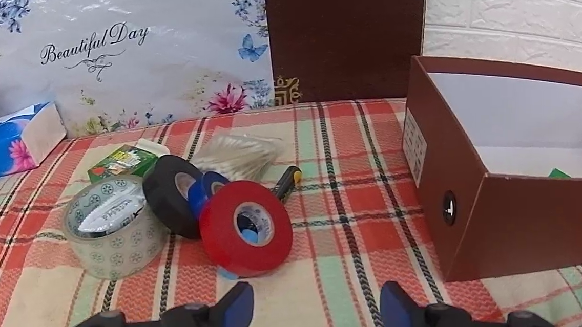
[INFO] the red tape roll real width (millimeters): 71
[INFO] depth to the red tape roll (millimeters): 264
[INFO] 3D distance between the brown box at (489,129) and the red tape roll at (229,252) (millimeters): 303
